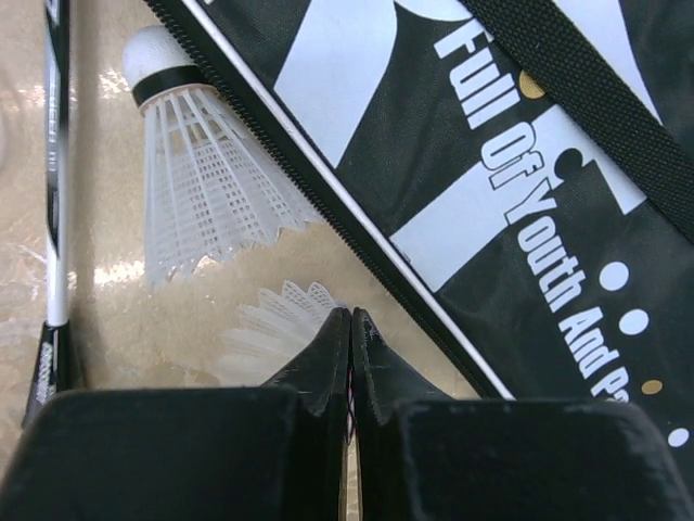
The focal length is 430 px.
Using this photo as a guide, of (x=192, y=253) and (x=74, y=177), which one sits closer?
(x=192, y=253)

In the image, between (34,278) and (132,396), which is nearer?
(132,396)

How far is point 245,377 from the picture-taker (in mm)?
202

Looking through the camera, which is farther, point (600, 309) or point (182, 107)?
point (600, 309)

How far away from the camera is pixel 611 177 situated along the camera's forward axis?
0.156m

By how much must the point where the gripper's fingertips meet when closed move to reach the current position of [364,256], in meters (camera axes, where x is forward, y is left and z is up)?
(0.002, -0.005, 0.022)

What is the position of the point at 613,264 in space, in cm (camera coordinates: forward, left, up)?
(16.9, -10.3, 0.1)

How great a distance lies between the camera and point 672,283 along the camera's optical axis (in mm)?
175

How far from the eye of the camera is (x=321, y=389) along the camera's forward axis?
3.12 inches

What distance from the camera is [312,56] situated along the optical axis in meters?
0.128

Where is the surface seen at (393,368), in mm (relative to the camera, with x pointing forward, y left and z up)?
(91, -8, -22)

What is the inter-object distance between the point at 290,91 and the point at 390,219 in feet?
0.171

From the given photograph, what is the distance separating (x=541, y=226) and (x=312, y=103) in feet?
0.309

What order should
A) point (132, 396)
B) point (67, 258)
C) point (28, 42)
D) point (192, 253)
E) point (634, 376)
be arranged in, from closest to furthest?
point (132, 396)
point (192, 253)
point (28, 42)
point (67, 258)
point (634, 376)

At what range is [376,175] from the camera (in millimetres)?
141

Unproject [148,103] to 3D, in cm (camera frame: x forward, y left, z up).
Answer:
(13.1, 6.5, 5.1)

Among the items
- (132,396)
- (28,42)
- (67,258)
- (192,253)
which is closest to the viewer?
(132,396)

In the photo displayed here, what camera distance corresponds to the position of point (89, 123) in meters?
0.154

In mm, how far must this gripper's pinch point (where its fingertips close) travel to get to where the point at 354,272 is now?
41

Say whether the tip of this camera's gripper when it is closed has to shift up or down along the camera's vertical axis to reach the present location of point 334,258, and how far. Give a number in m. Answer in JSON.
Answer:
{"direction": "up", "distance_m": 0.021}

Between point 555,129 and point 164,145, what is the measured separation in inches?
5.04

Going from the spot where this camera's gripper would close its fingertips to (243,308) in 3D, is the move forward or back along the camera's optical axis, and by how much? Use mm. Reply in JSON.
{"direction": "forward", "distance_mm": 39}

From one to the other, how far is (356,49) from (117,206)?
11.0cm

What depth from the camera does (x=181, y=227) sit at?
0.399 feet

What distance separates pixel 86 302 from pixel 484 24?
186 millimetres

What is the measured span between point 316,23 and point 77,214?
0.388ft

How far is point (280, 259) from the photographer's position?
182 mm
